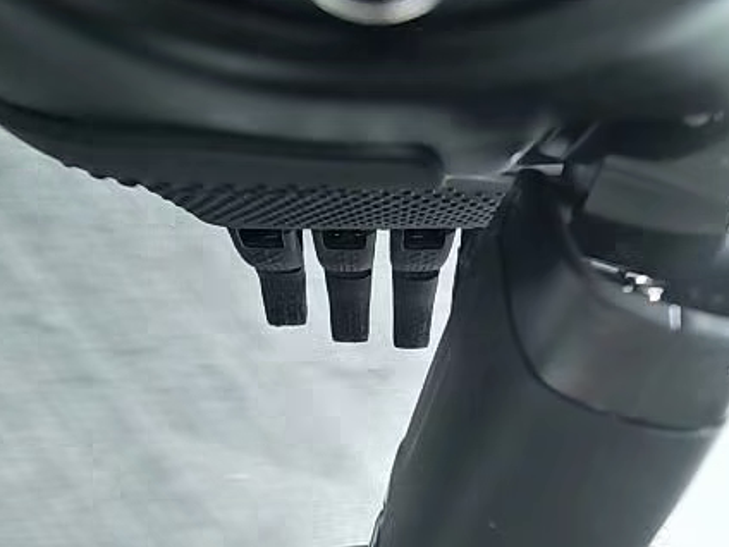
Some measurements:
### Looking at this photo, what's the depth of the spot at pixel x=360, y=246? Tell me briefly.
Looking through the camera, the spot at pixel x=360, y=246 is about 125 millimetres away.

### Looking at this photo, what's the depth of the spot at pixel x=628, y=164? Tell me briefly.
Looking through the camera, the spot at pixel x=628, y=164 is about 53 millimetres away.

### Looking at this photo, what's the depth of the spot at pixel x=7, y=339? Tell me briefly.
Looking through the camera, the spot at pixel x=7, y=339 is about 570 millimetres away.

